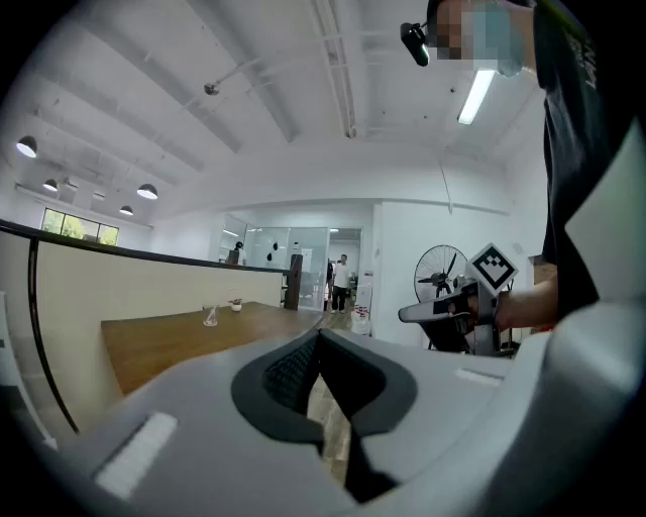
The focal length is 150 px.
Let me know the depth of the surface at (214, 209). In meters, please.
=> 3.01
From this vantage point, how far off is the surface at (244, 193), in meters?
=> 2.80
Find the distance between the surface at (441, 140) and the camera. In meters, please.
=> 1.87
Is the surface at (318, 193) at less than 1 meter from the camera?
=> no
